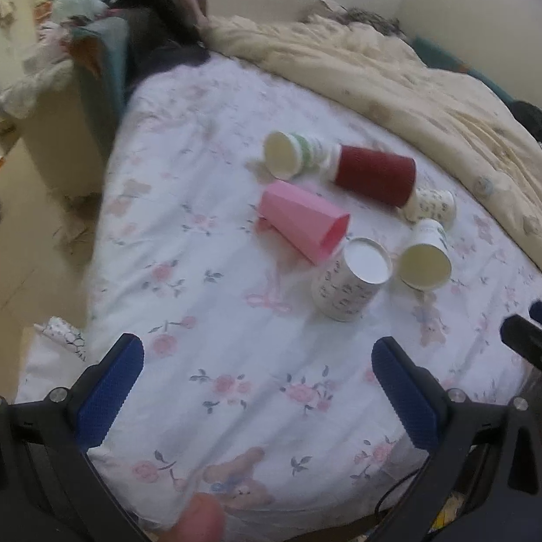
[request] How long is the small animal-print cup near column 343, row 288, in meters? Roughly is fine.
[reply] 0.09
